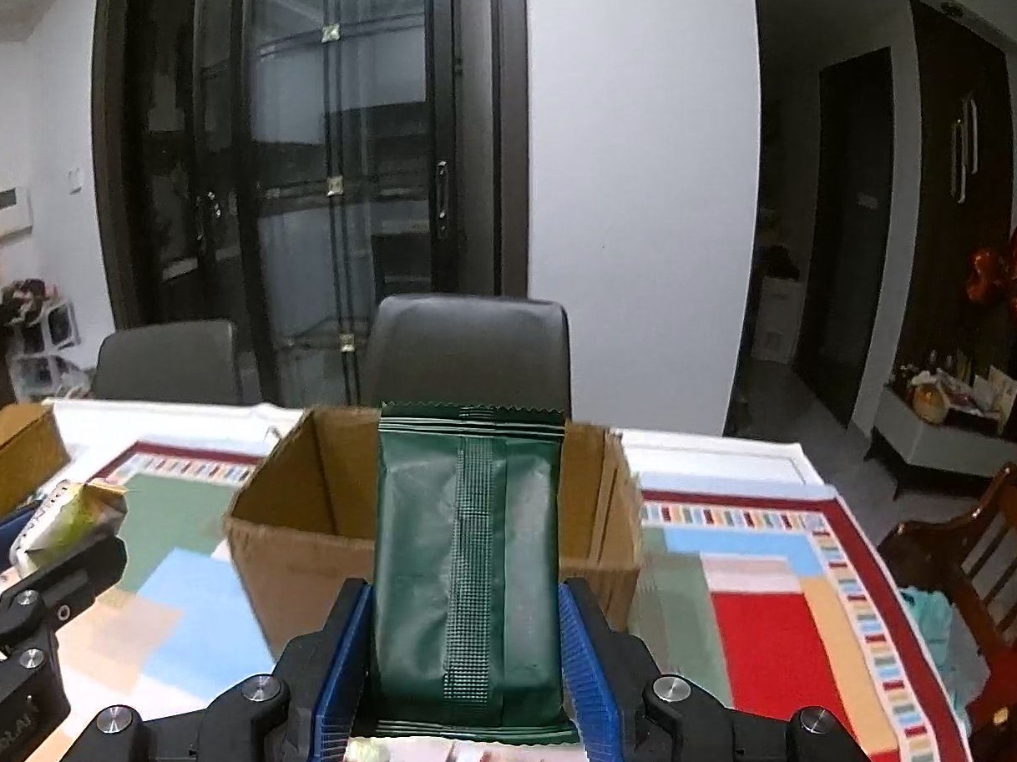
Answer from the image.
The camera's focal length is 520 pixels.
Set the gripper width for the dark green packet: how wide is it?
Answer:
0.042 meters.
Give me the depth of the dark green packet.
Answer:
0.128 meters.
